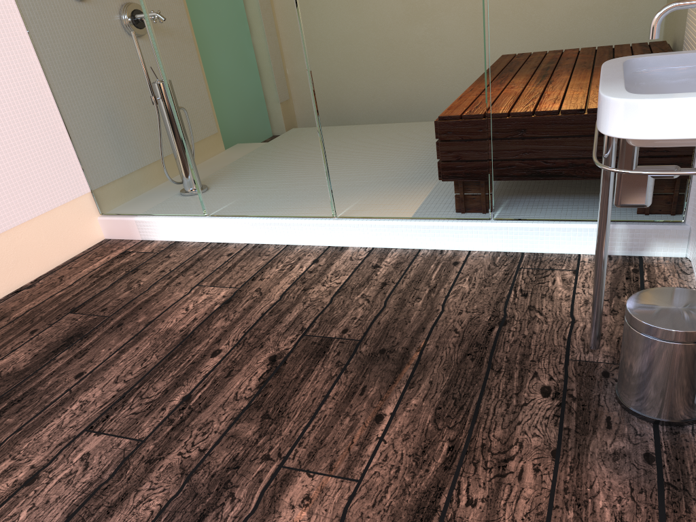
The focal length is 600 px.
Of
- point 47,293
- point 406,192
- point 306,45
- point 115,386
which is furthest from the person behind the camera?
point 47,293

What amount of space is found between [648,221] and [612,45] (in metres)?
0.65

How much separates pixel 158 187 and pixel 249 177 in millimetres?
532

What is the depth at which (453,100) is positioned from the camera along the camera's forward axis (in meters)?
2.24

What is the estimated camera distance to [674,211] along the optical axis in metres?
2.16

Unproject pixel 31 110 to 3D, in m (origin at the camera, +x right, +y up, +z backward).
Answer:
(-1.46, 0.81, -2.78)

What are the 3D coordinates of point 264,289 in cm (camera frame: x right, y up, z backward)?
(-34, -2, -243)

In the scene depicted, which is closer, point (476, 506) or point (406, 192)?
point (476, 506)

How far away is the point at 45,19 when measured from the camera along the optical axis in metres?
2.68

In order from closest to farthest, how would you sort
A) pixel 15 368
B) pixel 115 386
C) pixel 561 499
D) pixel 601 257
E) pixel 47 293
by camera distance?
pixel 561 499 < pixel 601 257 < pixel 115 386 < pixel 15 368 < pixel 47 293

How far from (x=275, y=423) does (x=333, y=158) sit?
4.16 feet

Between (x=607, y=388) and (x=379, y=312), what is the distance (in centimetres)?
80

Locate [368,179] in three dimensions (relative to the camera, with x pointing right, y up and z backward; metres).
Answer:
(0.08, 0.44, -2.53)

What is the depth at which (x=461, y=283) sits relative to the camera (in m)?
2.26

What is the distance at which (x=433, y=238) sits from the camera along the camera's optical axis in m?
2.53

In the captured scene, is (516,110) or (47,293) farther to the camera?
(47,293)

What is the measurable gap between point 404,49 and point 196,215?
132cm

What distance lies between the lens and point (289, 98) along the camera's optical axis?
2466mm

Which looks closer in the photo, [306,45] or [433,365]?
[433,365]

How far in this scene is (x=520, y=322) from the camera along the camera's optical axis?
1.96 m

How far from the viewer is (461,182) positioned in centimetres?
239

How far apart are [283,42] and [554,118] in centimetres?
107

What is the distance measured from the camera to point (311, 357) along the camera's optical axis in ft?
6.34
